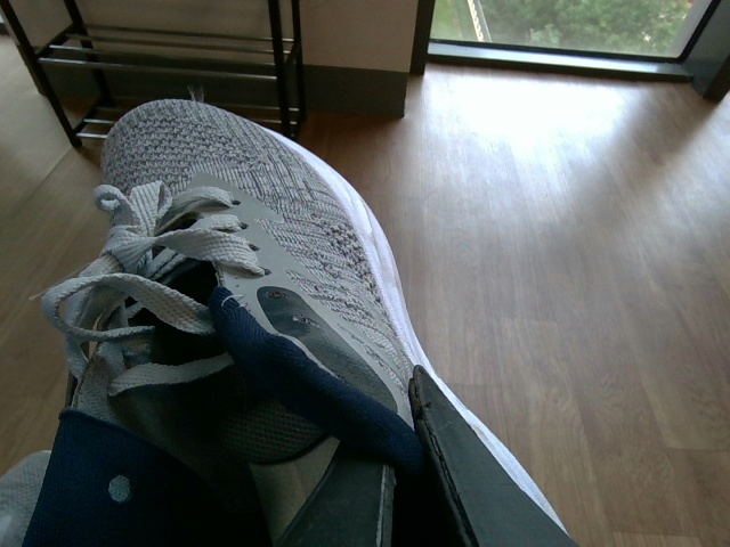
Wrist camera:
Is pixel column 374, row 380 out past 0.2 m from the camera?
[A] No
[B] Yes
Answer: [A]
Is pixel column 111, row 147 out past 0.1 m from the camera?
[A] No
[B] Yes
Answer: [B]
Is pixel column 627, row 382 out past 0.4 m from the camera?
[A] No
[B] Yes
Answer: [B]
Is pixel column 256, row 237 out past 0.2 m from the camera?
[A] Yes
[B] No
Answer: [B]
